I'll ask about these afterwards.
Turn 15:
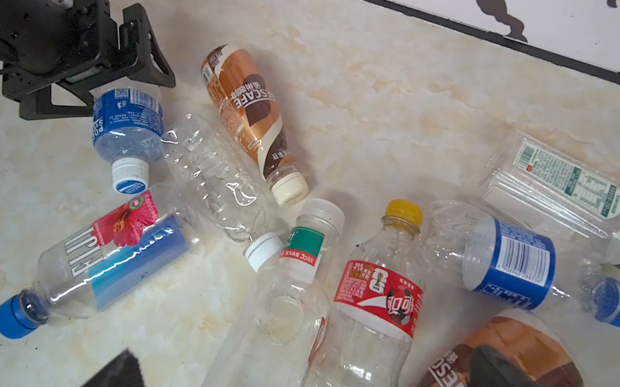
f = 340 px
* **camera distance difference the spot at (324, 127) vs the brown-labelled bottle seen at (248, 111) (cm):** 5.3
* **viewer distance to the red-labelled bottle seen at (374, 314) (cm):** 23.3
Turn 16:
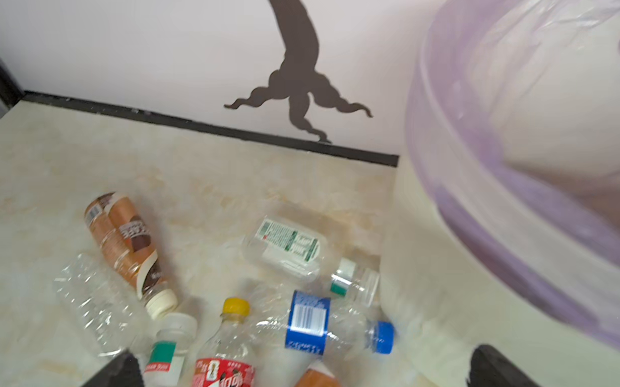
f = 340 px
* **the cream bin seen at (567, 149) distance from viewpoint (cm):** 35.1
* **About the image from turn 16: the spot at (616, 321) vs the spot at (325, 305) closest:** spot at (616, 321)
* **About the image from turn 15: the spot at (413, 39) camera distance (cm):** 41.4
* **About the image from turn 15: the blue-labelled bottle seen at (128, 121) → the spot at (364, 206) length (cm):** 22.4
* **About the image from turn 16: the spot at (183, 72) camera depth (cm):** 55.6
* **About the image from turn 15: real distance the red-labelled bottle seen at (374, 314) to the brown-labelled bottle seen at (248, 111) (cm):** 19.8
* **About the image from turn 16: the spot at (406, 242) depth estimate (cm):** 26.8
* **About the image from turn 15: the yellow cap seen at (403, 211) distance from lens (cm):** 27.9
